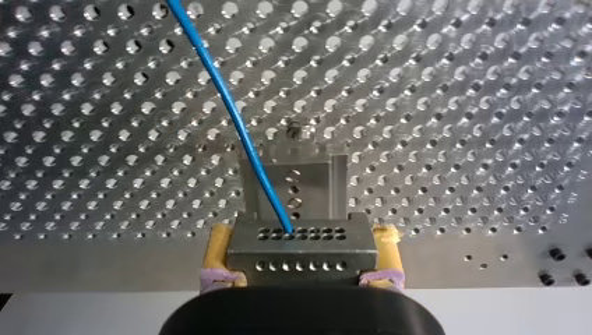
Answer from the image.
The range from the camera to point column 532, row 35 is 10 in.
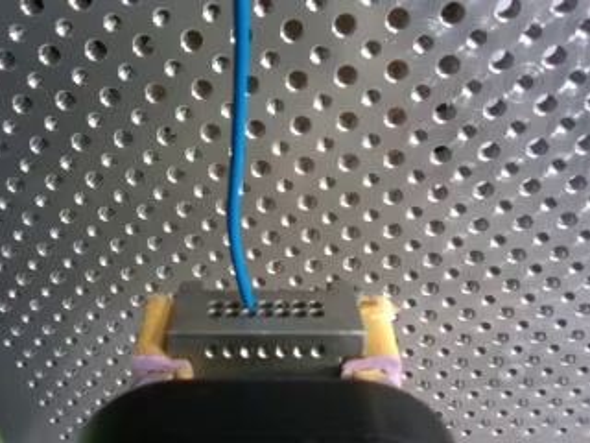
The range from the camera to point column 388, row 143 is 10 in.
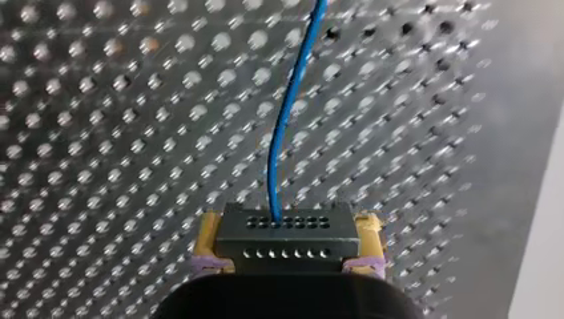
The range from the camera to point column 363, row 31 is 8 in.
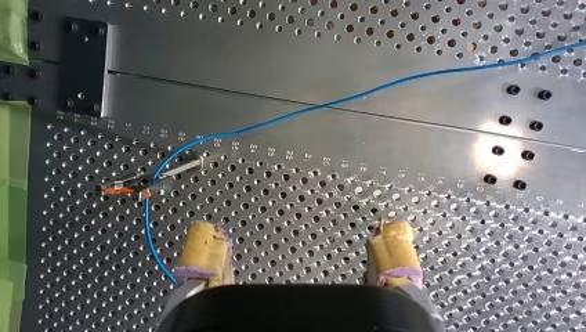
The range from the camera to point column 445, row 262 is 18 in.
